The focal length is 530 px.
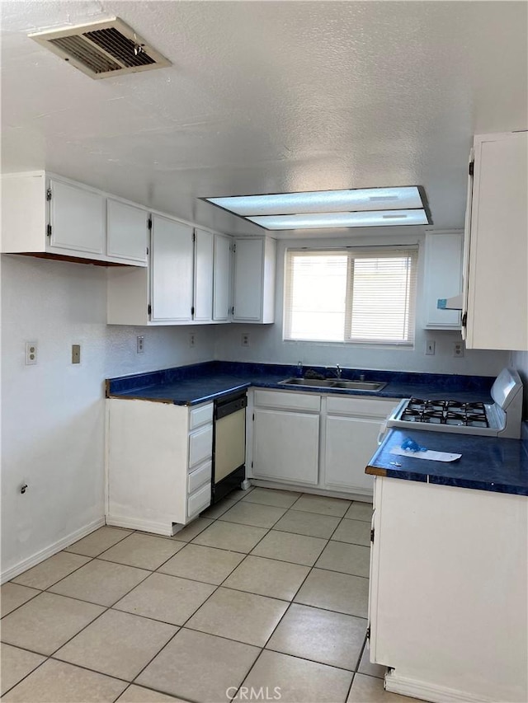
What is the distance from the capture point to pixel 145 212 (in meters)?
3.46

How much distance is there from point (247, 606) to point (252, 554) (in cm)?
57

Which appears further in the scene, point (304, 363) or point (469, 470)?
point (304, 363)

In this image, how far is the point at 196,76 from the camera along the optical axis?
154cm

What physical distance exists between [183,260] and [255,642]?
2.61 m

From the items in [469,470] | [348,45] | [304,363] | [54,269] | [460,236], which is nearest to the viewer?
[348,45]

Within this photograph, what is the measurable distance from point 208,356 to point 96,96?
349 cm

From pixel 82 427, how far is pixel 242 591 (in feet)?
4.75

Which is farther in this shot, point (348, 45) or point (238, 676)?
point (238, 676)

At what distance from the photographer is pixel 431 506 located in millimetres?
2033

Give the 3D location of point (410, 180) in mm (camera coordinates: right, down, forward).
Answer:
(728, -853, 2631)

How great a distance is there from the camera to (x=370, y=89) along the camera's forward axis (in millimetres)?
1610

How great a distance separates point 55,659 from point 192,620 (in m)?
0.61

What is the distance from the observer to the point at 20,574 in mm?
2914

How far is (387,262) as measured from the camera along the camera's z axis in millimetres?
4582

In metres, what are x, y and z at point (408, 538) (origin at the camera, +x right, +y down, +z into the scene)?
(0.57, 0.73, 2.06)

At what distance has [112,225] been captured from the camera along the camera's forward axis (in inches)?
123

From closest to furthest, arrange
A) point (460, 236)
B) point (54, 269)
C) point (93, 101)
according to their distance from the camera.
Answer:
point (93, 101) < point (54, 269) < point (460, 236)

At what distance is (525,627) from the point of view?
191 cm

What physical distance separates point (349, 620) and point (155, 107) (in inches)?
93.7

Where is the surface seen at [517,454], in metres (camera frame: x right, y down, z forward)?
(1.13, 0.46, 2.36)

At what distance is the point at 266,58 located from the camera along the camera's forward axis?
4.72 feet

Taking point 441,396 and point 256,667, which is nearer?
point 256,667
